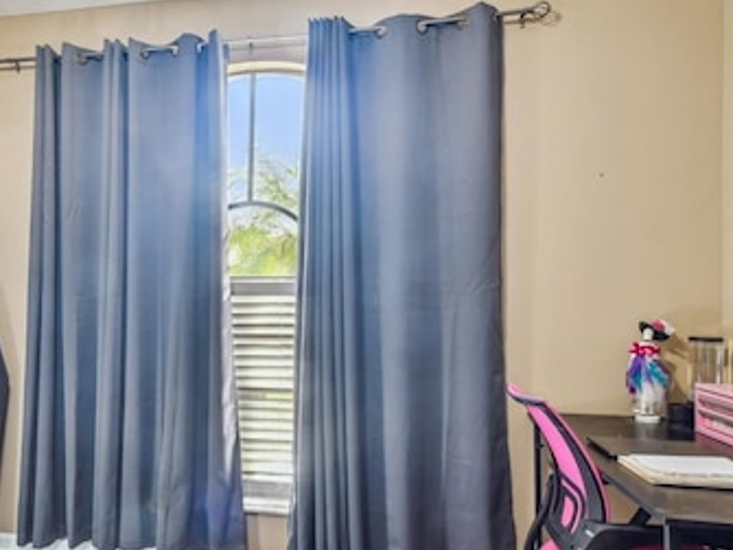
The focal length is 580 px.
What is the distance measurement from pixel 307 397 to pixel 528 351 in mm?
880

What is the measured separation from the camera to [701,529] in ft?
4.09

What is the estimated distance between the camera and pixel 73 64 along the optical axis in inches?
96.3

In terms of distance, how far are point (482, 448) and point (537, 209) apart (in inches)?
37.3

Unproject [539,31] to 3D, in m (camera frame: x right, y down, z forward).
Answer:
(0.63, -0.93, 2.55)

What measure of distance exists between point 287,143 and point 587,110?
1.18 meters

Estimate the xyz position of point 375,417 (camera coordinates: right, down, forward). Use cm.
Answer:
(2, 57, 234)

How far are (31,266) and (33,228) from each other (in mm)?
166

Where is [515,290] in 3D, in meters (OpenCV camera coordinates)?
(0.55, 0.07, 2.47)

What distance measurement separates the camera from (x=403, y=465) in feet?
7.41

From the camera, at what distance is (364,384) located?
2342 millimetres

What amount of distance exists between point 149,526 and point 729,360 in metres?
2.28

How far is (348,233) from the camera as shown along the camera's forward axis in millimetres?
2335

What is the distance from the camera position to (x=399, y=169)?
7.83 feet

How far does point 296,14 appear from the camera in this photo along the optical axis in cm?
258

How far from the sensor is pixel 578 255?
2.48 metres

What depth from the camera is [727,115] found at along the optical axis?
8.10 ft

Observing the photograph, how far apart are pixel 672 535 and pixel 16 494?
2.53m
